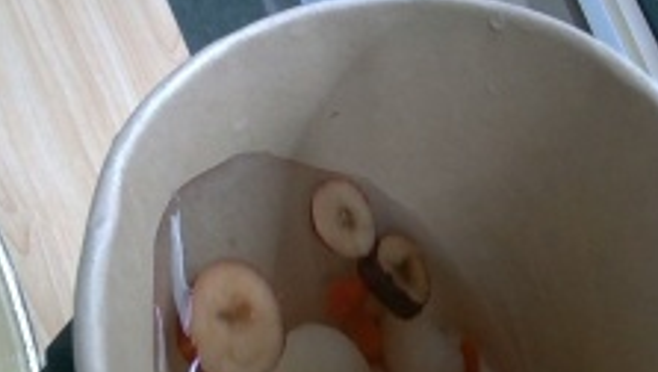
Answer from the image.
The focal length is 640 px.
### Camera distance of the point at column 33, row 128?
Looks like 39.2 cm.

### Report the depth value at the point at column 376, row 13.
Around 9.4 cm.

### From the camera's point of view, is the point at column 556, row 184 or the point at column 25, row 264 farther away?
I think the point at column 25, row 264.

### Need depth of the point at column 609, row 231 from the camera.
I'd say 9.2 cm.

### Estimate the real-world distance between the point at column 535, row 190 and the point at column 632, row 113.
2.1 cm

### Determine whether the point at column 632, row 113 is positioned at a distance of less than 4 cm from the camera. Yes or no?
No

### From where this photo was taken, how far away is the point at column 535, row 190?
I'd say 10.2 cm.

